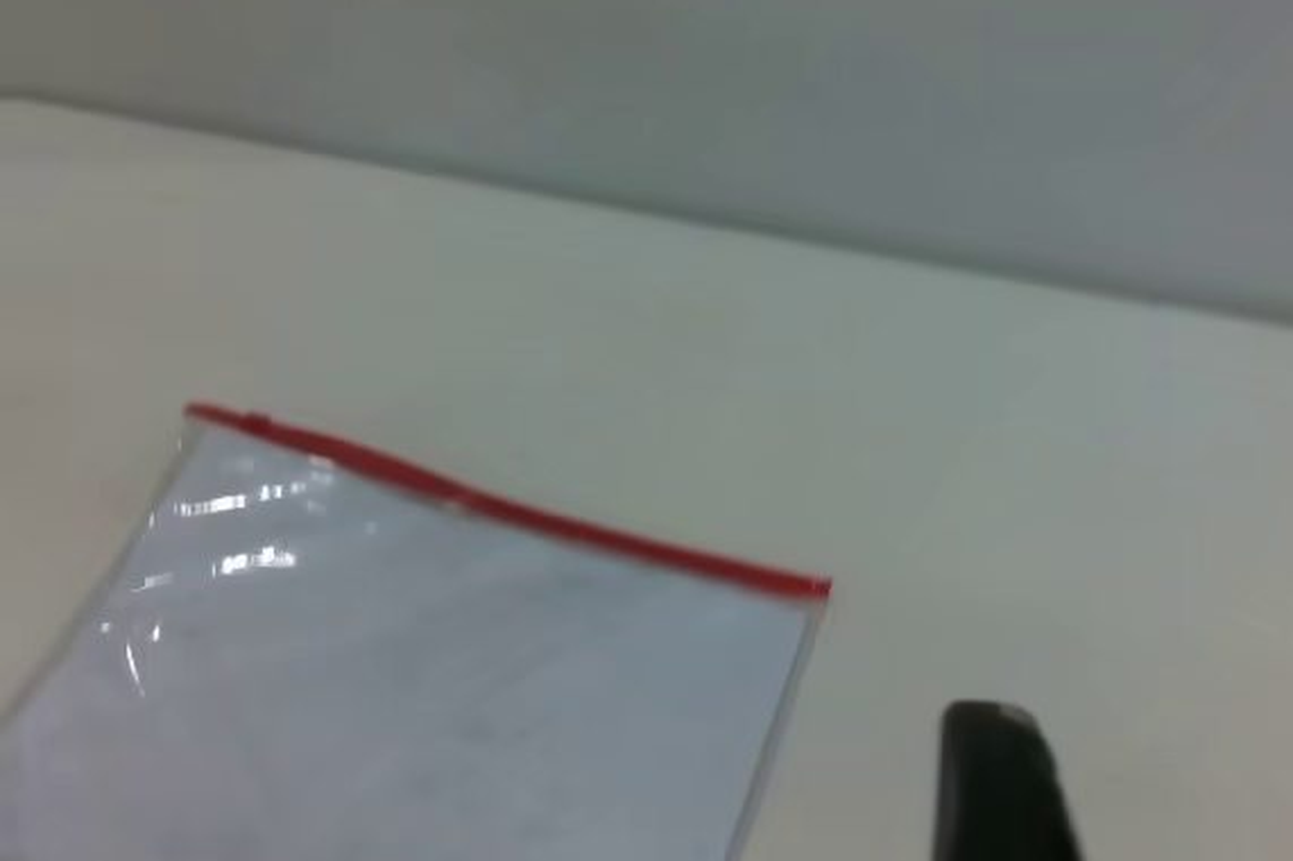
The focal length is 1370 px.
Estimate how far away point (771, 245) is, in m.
0.792
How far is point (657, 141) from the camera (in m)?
0.793
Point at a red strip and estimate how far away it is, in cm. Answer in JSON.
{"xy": [340, 452], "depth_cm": 68.3}
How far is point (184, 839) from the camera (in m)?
0.552
